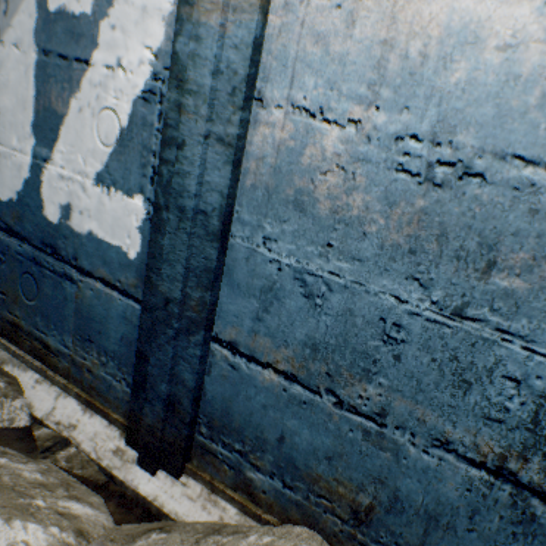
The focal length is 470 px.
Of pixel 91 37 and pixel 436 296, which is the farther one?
pixel 91 37

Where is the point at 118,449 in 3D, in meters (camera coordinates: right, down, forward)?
(-0.52, 0.61, 1.63)

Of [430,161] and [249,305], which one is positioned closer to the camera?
[430,161]

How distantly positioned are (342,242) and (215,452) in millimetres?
783

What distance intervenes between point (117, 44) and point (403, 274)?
1.09m

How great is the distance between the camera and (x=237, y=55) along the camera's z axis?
1.22m

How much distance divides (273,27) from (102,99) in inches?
25.1

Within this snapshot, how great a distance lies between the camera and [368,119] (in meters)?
1.07

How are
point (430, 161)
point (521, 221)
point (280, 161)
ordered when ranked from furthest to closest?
point (280, 161)
point (430, 161)
point (521, 221)

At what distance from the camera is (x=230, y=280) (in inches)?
52.8

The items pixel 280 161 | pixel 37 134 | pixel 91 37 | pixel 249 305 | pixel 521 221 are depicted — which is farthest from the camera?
pixel 37 134

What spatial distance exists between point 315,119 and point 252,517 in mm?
1113

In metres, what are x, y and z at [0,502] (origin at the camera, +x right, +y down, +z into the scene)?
(-0.72, 0.62, 1.29)

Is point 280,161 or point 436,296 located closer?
point 436,296

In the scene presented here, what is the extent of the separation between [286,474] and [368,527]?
10.7 inches

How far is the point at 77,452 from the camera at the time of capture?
5.51 ft

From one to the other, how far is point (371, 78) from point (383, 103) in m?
0.06

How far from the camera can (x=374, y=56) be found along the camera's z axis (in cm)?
105

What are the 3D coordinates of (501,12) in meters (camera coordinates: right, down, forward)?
(0.43, -0.48, 0.90)

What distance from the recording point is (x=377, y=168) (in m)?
1.06

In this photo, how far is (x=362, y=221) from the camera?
1.09m

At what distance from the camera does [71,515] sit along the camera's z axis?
1.35 metres

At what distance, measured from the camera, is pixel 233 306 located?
1.34 metres
